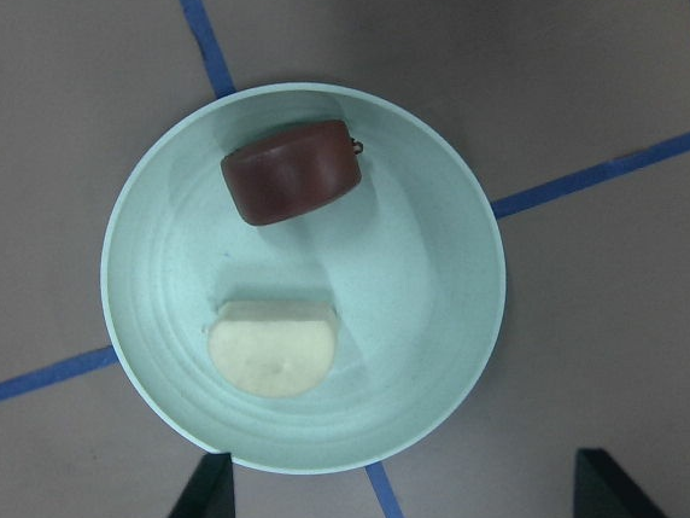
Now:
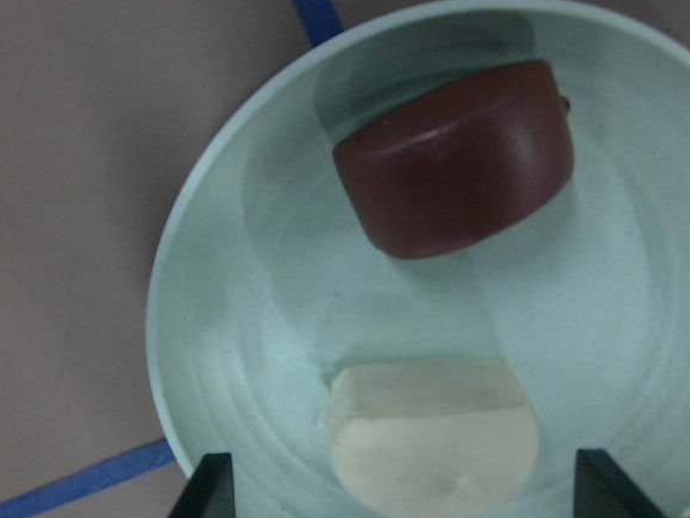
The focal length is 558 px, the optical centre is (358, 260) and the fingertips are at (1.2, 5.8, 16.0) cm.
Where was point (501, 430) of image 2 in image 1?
[309, 333]
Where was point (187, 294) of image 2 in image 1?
[129, 243]
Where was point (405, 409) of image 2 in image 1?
[254, 318]
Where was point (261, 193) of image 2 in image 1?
[180, 186]
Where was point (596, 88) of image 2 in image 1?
[382, 139]
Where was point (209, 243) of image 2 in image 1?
[146, 213]
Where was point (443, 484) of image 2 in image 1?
[274, 367]
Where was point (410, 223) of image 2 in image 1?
[257, 202]
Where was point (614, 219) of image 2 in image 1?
[403, 219]
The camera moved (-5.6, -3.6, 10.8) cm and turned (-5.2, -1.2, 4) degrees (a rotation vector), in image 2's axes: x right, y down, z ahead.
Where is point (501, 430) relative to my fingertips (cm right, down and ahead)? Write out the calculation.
Same point in image 1: (309, 333)
Lens distortion: small
Corrected for the turn = (309, 333) rotated by (5.2, 1.2, -4) degrees = (324, 285)
Disparity in x = 324 - 501 = -177 px
Pixels from centre = 324 - 358 = -34 px
Depth = (focal length * move right - pixels from centre * move ahead) / disparity = (558 * (-5.6) - (-34) * 10.8) / (-177) = (-3124.8 - (-367.2)) / (-177) = -2757.6 / (-177) = 15.6 cm
Right of the camera = (x - centre x) * depth / focal length = (501 - 358) * 15.6 / 558 = 4.0 cm
Down from the camera = (y - centre y) * depth / focal length = (430 - 260) * 15.6 / 558 = 4.8 cm
Offset = (right, down, depth) - fingertips = (4.0, 4.8, 15.6) - (1.2, 5.8, 16.0) = (2.8, -1.0, -0.4) cm
Is that point where the fingertips would close? maybe
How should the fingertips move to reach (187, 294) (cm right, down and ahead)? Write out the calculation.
Same point in image 1: (129, 243)
Lens distortion: small
Corrected for the turn = (129, 243) rotated by (5.2, 1.2, -4) degrees = (139, 208)
Disparity in y = 208 - 294 = -86 px
Pixels from centre = 208 - 260 = -52 px
Depth = (focal length * move down - pixels from centre * move ahead) / disparity = (558 * (-3.6) - (-52) * 10.8) / (-86) = (-2008.8 - (-561.6)) / (-86) = -1447.2 / (-86) = 16.8 cm
Right of the camera = (x - centre x) * depth / focal length = (187 - 358) * 16.8 / 558 = -5.1 cm
Down from the camera = (y - centre y) * depth / focal length = (294 - 260) * 16.8 / 558 = 1.0 cm
Offset = (right, down, depth) - fingertips = (-5.1, 1.0, 16.8) - (1.2, 5.8, 16.0) = (-6.3, -4.8, 0.8) cm
Is that point where the fingertips would close? no
